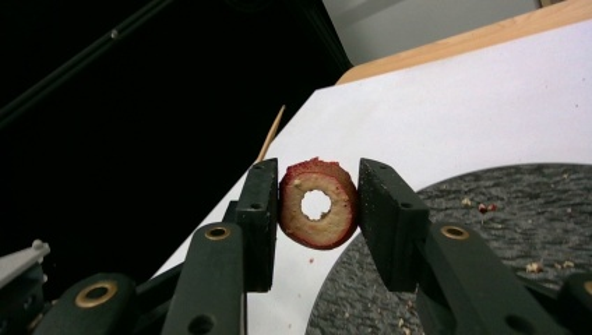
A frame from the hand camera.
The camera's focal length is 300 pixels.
[INFO] larger camera distance the point at (256, 242) or the point at (422, 170): point at (422, 170)
[INFO] estimated depth of the point at (365, 271) (m): 0.20
[INFO] distance from camera to the point at (205, 270) (m): 0.06
[INFO] farther from viewpoint the point at (303, 113) vs the point at (298, 317): point at (303, 113)
[INFO] the point at (458, 253) distance from viewpoint (m): 0.06
[INFO] 3D dist the point at (256, 242) to the point at (365, 271) (m): 0.15
[INFO] measured distance the point at (303, 113) to the point at (458, 253) (m): 0.51
[INFO] estimated 3D distance, the point at (298, 317) to the point at (422, 170) (m): 0.16
